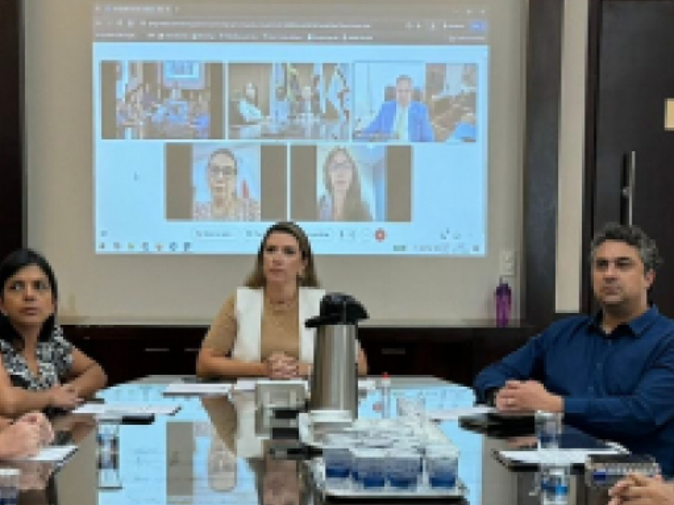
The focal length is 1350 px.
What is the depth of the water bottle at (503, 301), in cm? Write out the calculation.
Edge pixels: (503, 276), (503, 327)
True size ≈ 25.3 cm
Apparent size = 327 − 276 = 51 px
Depth = focal length × true size / apparent size = 1350 × 25.3 / 51 = 669.7 cm
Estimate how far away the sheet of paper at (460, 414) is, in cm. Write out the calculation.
Edge pixels: (427, 415), (491, 412)
True size ≈ 19.0 cm
Apparent size = √((491 − 427)² + (415 − 412)²) = 64 px
Depth = focal length × true size / apparent size = 1350 × 19.0 / 64 = 400.8 cm
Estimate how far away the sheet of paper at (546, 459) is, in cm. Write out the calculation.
Edge pixels: (498, 452), (596, 452)
True size ≈ 23.9 cm
Apparent size = 596 − 498 = 98 px
Depth = focal length × true size / apparent size = 1350 × 23.9 / 98 = 329.2 cm
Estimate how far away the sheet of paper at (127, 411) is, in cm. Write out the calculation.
Edge pixels: (73, 411), (178, 411)
True size ≈ 30.9 cm
Apparent size = 178 − 73 = 105 px
Depth = focal length × true size / apparent size = 1350 × 30.9 / 105 = 397.3 cm
